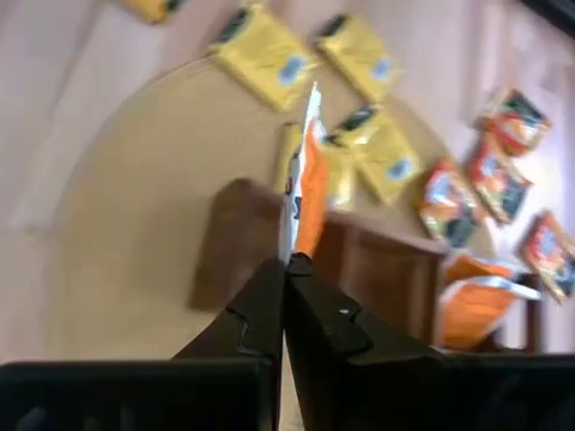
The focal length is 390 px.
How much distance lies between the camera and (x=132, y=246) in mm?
237

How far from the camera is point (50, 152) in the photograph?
0.740 ft

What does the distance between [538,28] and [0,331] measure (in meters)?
0.618

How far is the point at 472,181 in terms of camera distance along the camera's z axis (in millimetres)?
385

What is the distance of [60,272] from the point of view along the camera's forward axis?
0.216 m

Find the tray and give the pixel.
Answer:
(350, 269)

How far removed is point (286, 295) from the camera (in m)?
0.087

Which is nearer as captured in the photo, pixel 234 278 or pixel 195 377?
pixel 195 377

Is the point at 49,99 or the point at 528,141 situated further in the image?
the point at 528,141

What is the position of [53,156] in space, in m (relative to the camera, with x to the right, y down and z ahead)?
(-0.144, -0.036, 0.226)

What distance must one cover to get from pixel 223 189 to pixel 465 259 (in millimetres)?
181

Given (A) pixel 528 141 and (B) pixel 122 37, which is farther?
(A) pixel 528 141

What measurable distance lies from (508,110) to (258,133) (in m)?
0.293

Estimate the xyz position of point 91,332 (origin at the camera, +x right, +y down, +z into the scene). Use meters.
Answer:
(-0.114, 0.068, 0.218)

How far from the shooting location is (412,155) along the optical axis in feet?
1.157

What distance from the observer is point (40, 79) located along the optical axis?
0.756ft

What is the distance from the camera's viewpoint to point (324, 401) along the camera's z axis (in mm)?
70

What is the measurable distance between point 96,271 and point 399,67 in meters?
0.317
